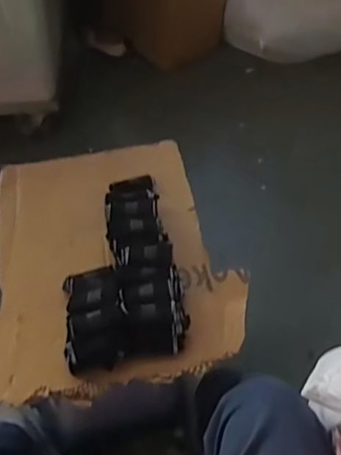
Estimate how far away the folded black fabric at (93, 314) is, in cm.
71.7
